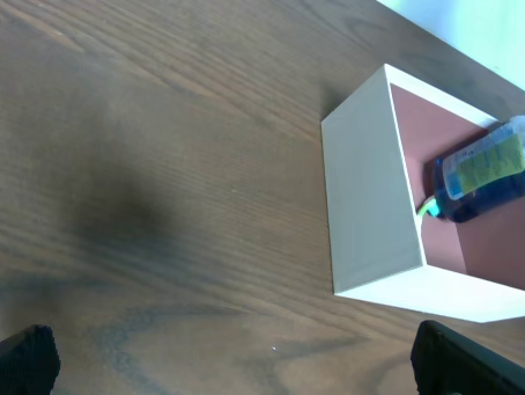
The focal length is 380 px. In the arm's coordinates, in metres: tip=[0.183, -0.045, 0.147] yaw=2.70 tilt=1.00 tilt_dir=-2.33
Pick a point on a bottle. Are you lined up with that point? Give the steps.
Bottle: pixel (507, 167)
Spot straight below the gripper: (106, 372)
Error right in the picture ≈ 0.324 m
Error up in the picture ≈ 0.184 m
Picture right, in the arm's axes = (cos(yaw), sin(yaw)) = (cos(2.70), sin(2.70)) = (-0.904, 0.427)
Picture up, in the arm's axes = (-sin(yaw), cos(yaw)) = (-0.427, -0.904)
Move = error right × picture right + error up × picture up = 0.324 × (-0.904, 0.427) + 0.184 × (-0.427, -0.904) = (-0.371, -0.028) m
New position = tip + move = (0.183, -0.045) + (-0.371, -0.028) = (-0.188, -0.073) m
Length of the move = √((-0.371)² + (-0.028)²) = 0.372 m
Lined up (within 0.02 m)? 0.372 ≥ 0.02, so no
